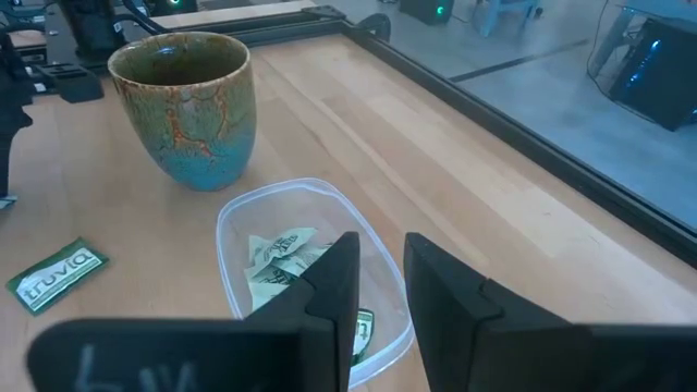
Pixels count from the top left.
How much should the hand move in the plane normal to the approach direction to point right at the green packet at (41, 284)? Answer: left: 22.4cm, down: 8.7cm
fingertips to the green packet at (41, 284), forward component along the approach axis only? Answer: 10.8cm
